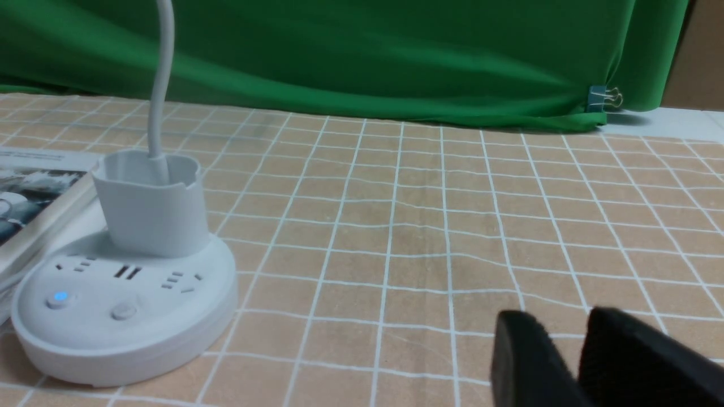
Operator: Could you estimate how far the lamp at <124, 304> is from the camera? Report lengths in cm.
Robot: 30.7 centimeters or so.
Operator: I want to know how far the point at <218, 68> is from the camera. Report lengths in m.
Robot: It's about 0.680 meters away.
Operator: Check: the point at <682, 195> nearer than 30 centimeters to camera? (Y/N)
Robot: N
